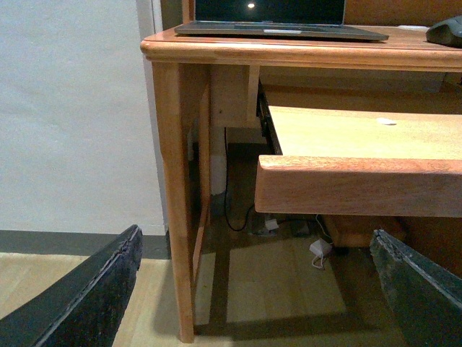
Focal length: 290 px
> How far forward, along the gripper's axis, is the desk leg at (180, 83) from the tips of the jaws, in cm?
33.6
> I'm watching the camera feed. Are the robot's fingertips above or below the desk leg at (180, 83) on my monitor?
below
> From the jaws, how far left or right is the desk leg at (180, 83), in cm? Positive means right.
-7.8
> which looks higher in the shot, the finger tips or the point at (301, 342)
the finger tips
